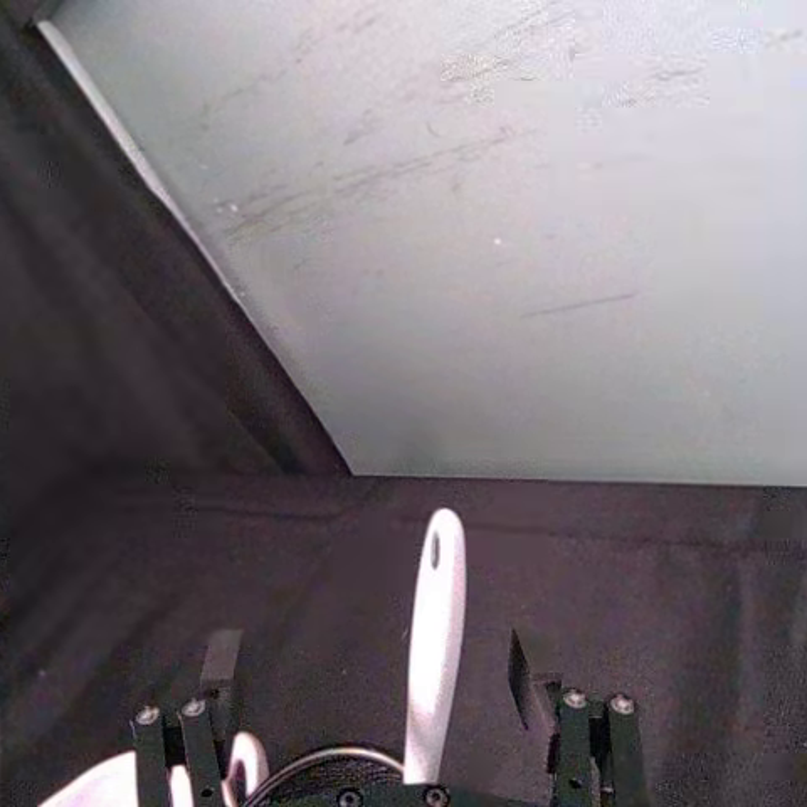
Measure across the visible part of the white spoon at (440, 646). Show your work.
True size ≈ 1.4 cm
Edge pixels: (408, 643), (460, 648)
Size in pixels = sqrt((460 - 408)^2 + (648 - 643)^2) = 52 px
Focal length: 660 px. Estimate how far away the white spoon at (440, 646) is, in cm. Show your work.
Depth = focal length * true size / size in pixels = 660 * 1.4 / 52 = 17.8 cm
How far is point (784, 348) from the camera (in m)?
0.588
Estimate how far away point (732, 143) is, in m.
0.502
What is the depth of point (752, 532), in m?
0.316
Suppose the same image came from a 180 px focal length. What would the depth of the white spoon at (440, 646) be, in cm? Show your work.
Depth = focal length * true size / size in pixels = 180 * 1.4 / 52 = 4.8 cm
